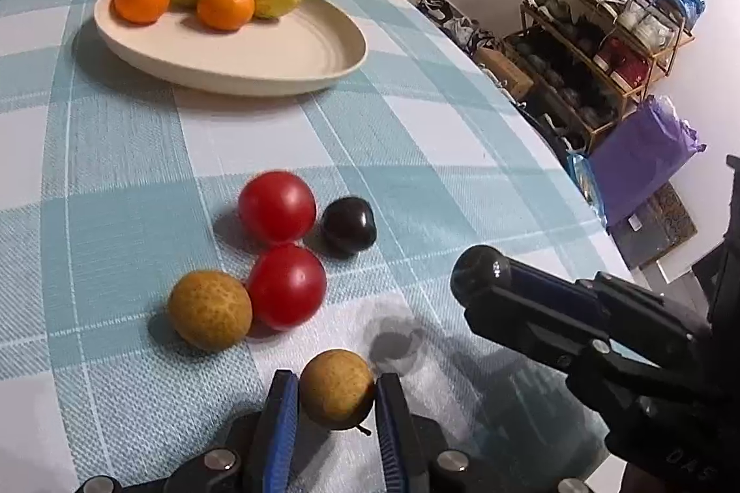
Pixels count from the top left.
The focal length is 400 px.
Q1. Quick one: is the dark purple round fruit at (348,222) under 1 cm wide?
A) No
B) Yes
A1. A

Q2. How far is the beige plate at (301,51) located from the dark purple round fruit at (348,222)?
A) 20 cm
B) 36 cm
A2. A

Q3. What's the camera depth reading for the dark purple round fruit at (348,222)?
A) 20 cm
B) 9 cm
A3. A

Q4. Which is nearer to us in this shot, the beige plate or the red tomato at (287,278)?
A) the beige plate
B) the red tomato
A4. B

